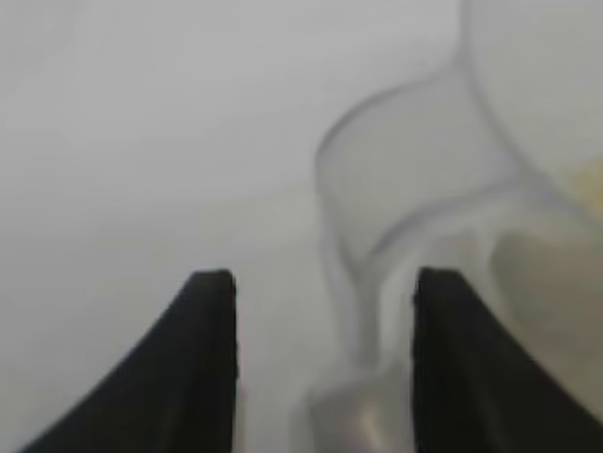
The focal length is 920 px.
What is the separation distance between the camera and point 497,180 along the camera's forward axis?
0.190m

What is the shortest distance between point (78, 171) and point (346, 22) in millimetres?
75

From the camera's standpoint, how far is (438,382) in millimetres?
106

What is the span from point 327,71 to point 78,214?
0.216ft

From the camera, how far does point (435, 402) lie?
4.29 inches

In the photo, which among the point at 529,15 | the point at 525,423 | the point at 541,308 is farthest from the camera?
the point at 529,15

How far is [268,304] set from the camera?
0.591ft

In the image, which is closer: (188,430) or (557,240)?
(188,430)

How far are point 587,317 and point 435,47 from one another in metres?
0.079

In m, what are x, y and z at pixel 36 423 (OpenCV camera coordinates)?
(-0.047, 0.035, 0.171)

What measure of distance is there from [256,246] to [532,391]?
103 millimetres

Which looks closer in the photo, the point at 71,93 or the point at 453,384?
the point at 453,384

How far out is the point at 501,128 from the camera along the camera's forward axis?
20.0 centimetres

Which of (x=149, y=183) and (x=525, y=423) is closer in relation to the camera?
(x=525, y=423)

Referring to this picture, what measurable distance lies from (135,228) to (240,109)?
3.9 cm

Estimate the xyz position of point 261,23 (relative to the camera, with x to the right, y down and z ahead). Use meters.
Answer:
(-0.010, -0.051, 0.229)

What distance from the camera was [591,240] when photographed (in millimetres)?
175

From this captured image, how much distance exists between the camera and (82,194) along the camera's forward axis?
20.3 cm

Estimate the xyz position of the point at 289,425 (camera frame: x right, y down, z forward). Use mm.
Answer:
(-2, 35, 166)

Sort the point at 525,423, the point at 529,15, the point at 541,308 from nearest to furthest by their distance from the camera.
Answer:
the point at 525,423 < the point at 541,308 < the point at 529,15

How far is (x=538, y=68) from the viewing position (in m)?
0.211

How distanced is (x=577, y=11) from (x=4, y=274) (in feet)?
0.474

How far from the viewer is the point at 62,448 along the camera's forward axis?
8.2cm
